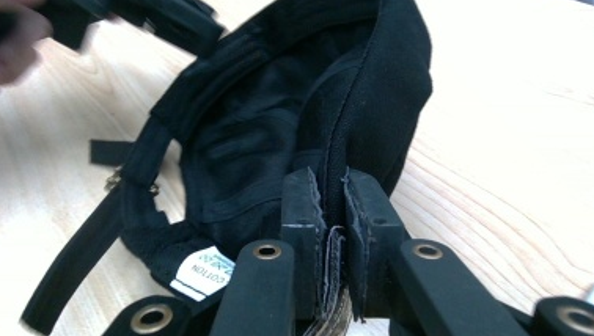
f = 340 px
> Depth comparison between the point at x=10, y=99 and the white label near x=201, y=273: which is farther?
the point at x=10, y=99
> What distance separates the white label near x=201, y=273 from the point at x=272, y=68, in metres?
about 0.135 metres
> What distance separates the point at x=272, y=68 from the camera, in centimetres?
about 22.6 centimetres
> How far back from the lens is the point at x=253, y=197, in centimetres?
about 18.5 centimetres
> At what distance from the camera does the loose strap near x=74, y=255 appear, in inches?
about 6.9 inches
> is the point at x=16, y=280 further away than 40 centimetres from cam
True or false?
false
